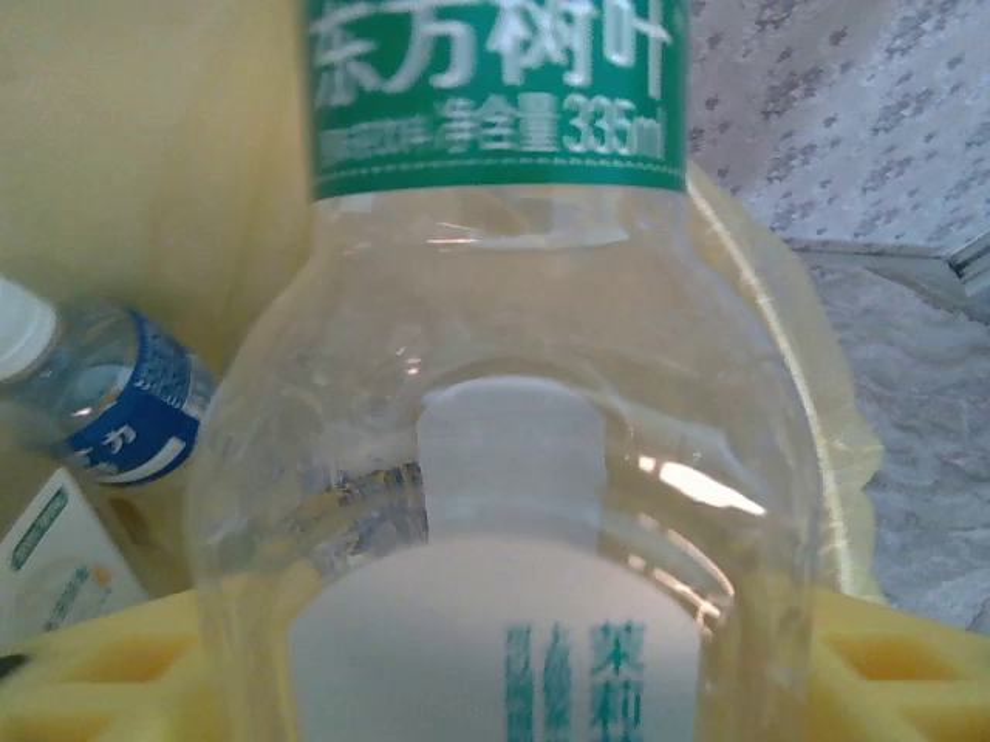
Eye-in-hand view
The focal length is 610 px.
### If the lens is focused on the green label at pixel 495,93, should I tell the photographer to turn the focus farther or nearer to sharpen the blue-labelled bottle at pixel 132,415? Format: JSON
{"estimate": "farther"}

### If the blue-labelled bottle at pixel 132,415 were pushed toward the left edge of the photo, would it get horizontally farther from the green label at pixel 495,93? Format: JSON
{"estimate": "yes"}

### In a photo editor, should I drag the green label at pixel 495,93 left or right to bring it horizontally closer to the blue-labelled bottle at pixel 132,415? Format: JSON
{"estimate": "left"}

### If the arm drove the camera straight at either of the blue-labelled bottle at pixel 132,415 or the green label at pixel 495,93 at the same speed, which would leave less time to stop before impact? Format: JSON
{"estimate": "the green label"}

